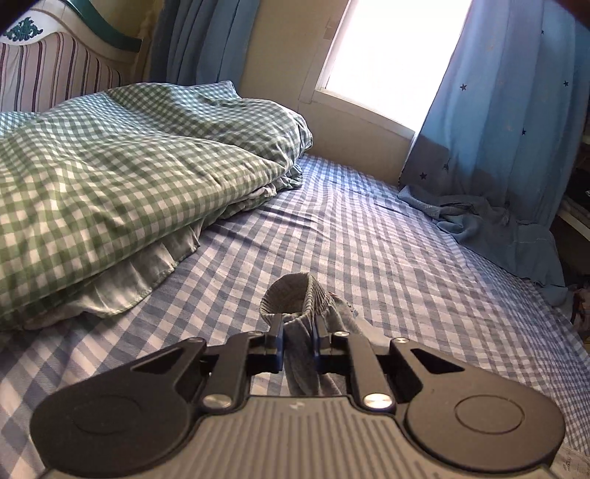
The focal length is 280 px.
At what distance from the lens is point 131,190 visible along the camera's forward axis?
0.283 meters

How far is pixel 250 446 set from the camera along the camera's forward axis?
0.043 metres

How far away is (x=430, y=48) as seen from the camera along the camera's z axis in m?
0.885

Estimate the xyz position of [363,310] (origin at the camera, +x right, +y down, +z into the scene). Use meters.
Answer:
(0.101, 0.086, 0.414)

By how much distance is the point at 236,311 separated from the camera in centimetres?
33.3

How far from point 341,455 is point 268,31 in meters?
1.326

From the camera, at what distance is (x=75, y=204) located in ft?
0.706

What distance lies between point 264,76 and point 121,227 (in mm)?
1065

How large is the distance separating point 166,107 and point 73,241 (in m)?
0.522

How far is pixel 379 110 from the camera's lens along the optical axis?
1095mm

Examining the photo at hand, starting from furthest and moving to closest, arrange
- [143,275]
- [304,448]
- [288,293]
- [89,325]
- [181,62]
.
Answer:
[181,62] → [143,275] → [89,325] → [288,293] → [304,448]

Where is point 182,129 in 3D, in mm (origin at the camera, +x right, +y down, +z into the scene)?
(-268, -292, 546)

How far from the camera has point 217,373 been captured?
72 millimetres

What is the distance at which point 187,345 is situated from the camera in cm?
8.9

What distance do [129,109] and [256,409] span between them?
2.574 ft

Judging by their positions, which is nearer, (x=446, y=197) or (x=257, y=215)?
(x=257, y=215)

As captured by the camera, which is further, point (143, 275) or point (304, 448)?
point (143, 275)

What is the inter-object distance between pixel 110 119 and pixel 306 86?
0.866 m

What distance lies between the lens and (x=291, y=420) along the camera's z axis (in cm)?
5.2

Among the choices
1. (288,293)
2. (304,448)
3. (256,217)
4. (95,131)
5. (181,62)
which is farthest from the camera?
(181,62)

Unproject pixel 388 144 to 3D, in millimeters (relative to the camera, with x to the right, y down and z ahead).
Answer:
(410, -505, 1123)

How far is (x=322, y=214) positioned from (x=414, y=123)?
83.2cm

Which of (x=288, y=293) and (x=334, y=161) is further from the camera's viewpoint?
(x=334, y=161)
